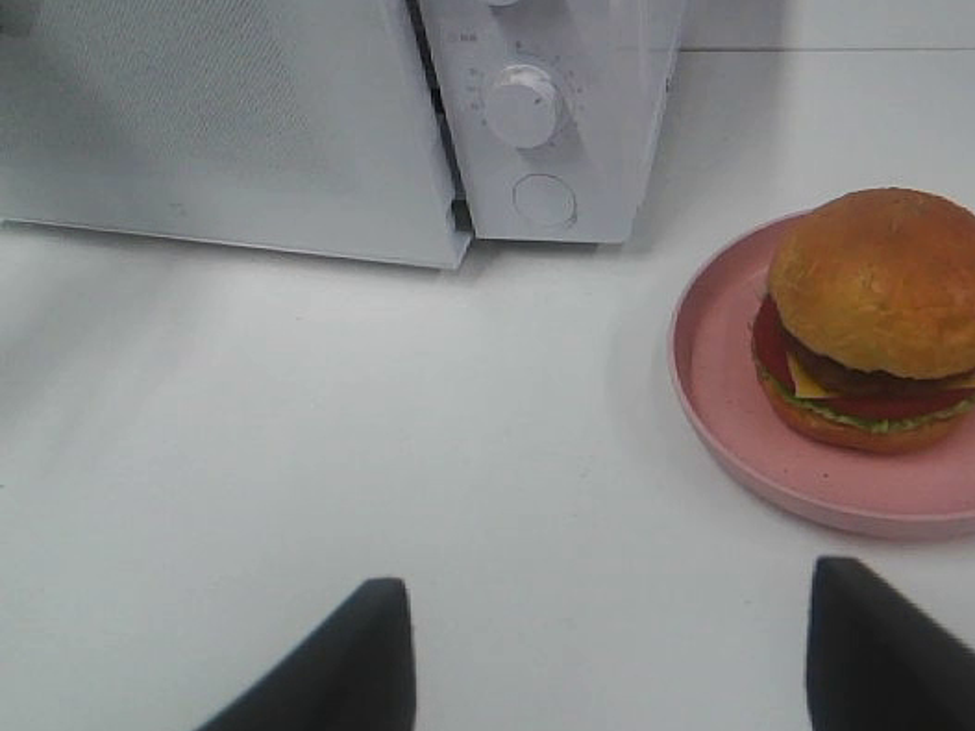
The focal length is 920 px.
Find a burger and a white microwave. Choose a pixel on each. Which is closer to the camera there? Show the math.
Burger: pixel (890, 315), depth ≈ 36.5 cm
White microwave: pixel (389, 121), depth ≈ 47.6 cm
Comparison: 36.5 < 47.6
Answer: burger
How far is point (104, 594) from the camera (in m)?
0.42
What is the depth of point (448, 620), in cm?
39.6
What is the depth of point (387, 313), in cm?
52.3
